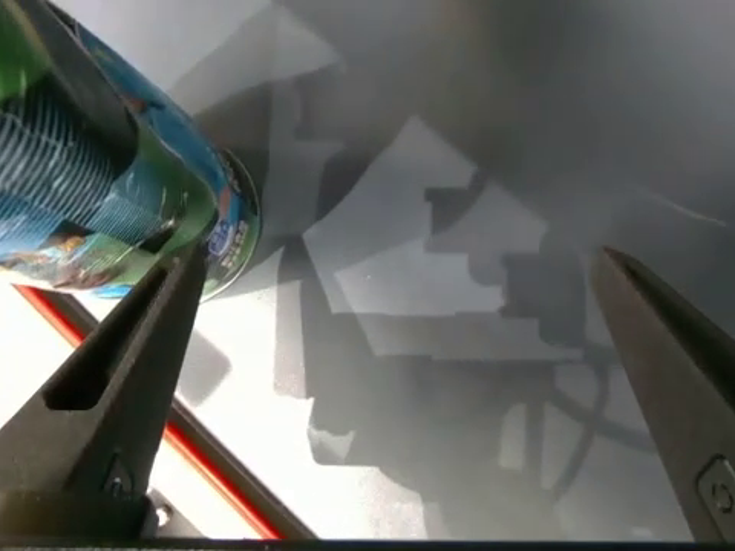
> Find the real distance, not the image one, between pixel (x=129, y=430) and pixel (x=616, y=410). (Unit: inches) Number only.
6.9
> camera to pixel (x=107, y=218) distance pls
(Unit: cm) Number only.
10.5
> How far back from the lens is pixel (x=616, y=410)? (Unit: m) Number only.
0.193
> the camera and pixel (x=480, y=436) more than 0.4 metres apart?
no
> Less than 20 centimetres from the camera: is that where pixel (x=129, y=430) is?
yes
